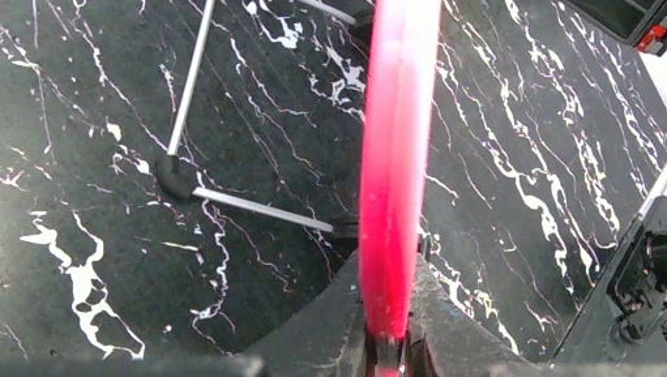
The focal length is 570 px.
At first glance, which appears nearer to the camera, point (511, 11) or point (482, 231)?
point (482, 231)

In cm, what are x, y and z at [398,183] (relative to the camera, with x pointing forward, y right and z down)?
(6.9, 0.8, -0.1)

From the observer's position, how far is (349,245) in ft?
1.173

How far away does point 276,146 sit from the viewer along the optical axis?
0.346 metres

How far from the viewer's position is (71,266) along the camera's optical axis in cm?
26.6

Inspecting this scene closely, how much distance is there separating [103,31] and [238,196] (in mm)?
109

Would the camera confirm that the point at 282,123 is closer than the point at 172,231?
No

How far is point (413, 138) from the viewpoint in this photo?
68mm

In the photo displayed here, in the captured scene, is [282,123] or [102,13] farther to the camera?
[282,123]

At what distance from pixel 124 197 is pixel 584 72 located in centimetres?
51.4

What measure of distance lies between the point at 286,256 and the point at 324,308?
0.755ft

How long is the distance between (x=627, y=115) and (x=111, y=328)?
61.0cm

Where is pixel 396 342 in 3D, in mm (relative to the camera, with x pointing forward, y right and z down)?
(96, 11, 26)

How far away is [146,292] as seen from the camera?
28.1 cm

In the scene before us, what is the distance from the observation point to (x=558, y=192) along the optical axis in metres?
0.511

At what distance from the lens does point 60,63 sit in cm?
28.8

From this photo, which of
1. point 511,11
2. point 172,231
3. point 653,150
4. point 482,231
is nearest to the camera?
point 172,231

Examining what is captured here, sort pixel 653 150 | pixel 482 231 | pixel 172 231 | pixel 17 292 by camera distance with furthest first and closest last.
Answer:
pixel 653 150
pixel 482 231
pixel 172 231
pixel 17 292

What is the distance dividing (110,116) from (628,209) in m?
0.523

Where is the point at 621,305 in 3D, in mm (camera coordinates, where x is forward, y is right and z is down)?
(519, 281, 115)

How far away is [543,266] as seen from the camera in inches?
18.42

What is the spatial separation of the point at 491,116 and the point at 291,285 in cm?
25.2

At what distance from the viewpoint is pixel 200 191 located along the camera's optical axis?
309mm
